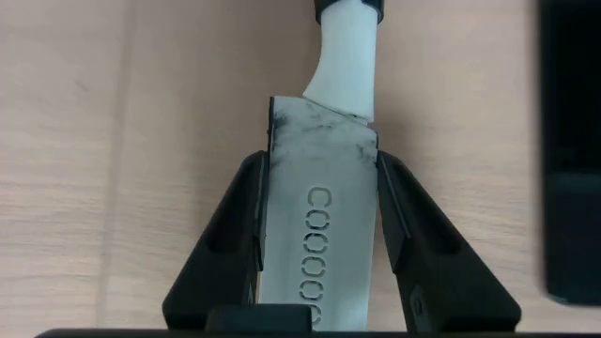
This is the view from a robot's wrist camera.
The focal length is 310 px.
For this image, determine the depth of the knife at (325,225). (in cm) 12.8 cm
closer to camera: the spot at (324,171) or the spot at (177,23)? The spot at (324,171)
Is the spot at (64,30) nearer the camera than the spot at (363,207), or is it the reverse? The spot at (363,207)
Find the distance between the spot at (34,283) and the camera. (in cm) 15.8 cm
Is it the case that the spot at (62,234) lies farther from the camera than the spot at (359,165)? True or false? True
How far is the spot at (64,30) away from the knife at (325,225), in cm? 18.5 cm
